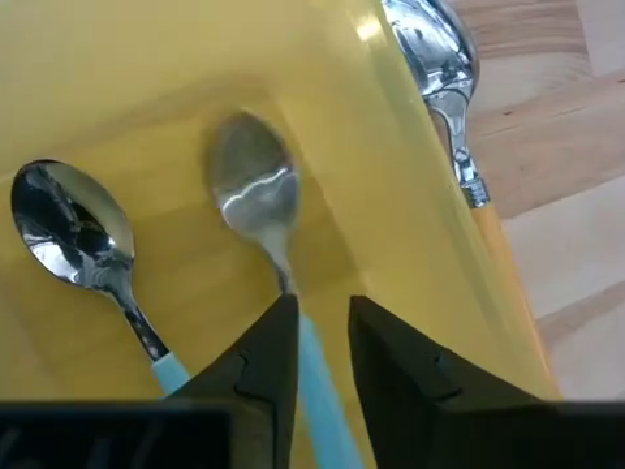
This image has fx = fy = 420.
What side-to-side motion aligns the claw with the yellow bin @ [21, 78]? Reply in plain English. Close to 93 millimetres to the left.
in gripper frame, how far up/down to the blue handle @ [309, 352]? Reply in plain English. The gripper should go 24 millimetres down.
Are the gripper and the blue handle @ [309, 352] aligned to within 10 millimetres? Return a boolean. false
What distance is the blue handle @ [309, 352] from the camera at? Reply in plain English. Looks like 133 millimetres.
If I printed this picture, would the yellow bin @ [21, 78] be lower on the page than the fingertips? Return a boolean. False.
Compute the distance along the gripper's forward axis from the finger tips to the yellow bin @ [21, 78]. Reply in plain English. Approx. 43 millimetres.
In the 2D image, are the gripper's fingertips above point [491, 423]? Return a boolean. True.
